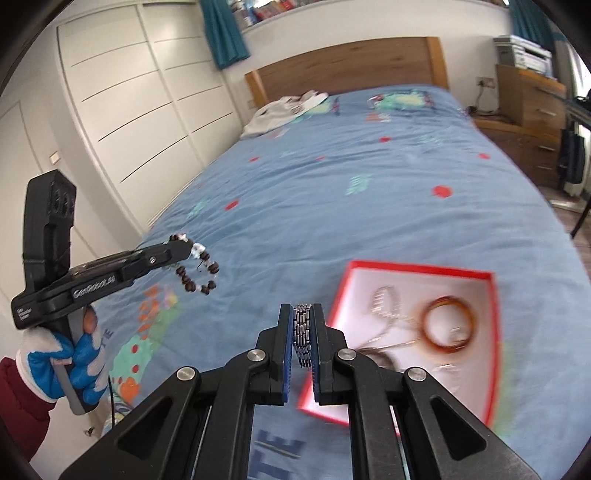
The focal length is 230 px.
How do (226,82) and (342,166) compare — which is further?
(226,82)

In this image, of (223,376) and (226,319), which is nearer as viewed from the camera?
(223,376)

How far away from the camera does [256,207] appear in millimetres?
563

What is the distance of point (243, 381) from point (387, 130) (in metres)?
0.94

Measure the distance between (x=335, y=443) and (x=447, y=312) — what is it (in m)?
0.20

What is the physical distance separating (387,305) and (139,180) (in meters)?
1.40

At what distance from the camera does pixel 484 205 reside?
33.6cm

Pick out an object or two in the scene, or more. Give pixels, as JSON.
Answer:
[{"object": "amber bangle", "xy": [448, 329]}, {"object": "silver metal watch band", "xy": [302, 334]}, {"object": "silver chain", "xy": [385, 307]}, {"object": "red box", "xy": [494, 332]}]

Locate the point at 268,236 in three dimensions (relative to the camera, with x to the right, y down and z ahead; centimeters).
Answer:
(-6.6, -3.1, 45.9)

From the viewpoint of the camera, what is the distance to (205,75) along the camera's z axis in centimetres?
136.2

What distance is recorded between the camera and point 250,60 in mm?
1382

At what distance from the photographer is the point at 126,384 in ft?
0.96

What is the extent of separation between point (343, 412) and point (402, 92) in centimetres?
145.0

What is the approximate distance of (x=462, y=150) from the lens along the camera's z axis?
0.53m

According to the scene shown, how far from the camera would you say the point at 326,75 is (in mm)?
1311

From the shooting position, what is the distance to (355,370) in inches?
2.60

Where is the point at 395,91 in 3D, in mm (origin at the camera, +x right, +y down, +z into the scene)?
(559, -944, 1013)

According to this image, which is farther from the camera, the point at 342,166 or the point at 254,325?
the point at 342,166
